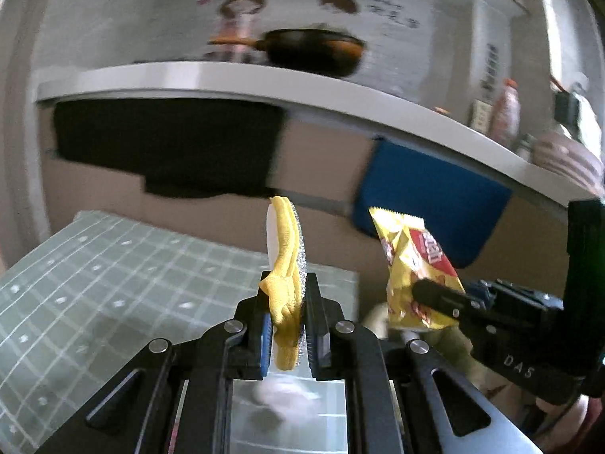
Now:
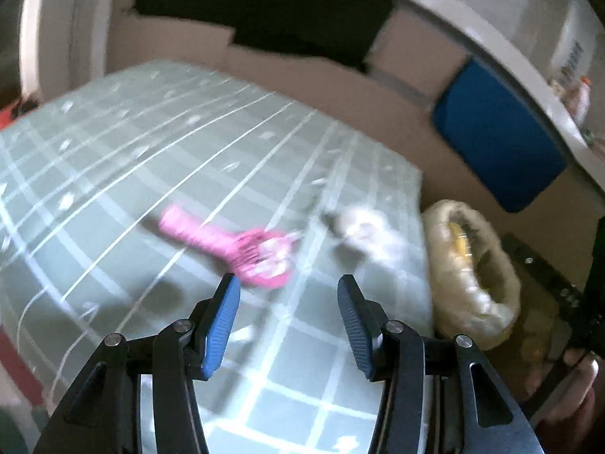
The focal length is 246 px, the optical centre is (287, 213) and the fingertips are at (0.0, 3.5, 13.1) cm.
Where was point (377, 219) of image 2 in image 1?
[293, 387]
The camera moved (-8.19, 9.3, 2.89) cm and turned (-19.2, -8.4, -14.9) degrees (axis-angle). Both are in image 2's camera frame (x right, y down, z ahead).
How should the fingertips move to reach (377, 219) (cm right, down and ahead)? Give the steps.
Same point in image 1: (293, 387)
Lens distortion: too large to triangulate
Estimated depth: about 26.1 cm
Right of the camera: about 10.0 cm
Down from the camera: about 0.6 cm
From the fingertips = (right, down, depth) - fingertips = (10.0, 0.6, 26.1) - (0.0, 3.5, 13.1) = (10.0, -2.9, 13.0) cm
Would the fingertips close on that exact spot? no
